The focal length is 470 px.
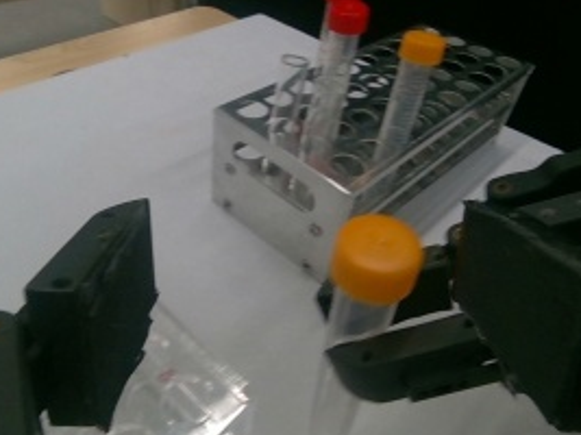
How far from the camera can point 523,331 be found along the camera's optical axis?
0.279ft

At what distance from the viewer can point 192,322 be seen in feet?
0.837

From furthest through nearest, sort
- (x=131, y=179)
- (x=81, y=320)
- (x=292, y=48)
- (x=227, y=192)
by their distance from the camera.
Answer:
(x=292, y=48) > (x=131, y=179) > (x=227, y=192) > (x=81, y=320)

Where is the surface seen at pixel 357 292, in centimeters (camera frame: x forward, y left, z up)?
(12.8, -1.8, -2.0)

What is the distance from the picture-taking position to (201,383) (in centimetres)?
15.6

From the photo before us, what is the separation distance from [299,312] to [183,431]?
135 mm

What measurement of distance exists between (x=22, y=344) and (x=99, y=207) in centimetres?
26.0

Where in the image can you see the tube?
[373, 262]

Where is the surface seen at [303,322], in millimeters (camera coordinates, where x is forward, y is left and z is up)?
(266, -7, -59)

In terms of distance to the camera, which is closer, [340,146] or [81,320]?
[81,320]

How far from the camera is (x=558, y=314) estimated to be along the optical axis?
76 mm

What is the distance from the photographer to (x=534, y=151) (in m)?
0.428

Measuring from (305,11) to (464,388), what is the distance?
1.203 m

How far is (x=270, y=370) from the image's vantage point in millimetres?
242

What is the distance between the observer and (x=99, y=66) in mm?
443

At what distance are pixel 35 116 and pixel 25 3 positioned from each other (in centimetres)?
230.7

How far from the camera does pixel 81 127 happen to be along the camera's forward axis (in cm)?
37.0

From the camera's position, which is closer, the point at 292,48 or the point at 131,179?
the point at 131,179
